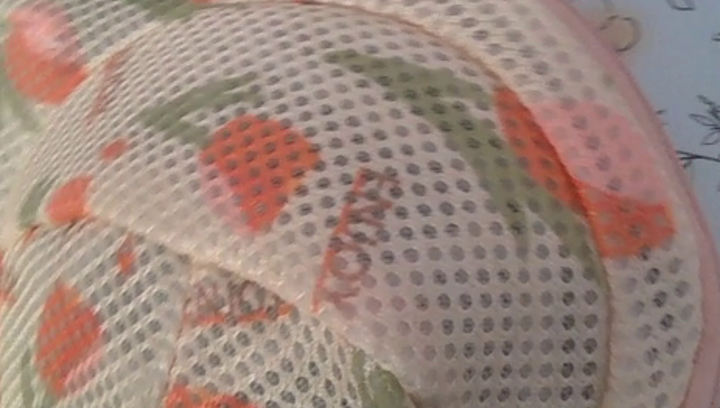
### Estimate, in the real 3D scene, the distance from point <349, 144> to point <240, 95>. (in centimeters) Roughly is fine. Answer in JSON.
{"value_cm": 2}

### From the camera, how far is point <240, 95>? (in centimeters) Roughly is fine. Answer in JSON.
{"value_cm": 11}

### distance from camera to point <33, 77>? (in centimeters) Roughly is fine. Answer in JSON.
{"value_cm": 15}

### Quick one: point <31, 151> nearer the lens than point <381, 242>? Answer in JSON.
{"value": false}

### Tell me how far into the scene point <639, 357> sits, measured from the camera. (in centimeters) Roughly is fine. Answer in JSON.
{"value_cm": 9}

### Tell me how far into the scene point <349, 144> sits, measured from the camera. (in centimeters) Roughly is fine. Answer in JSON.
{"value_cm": 10}

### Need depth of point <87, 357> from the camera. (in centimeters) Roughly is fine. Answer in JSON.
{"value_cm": 12}

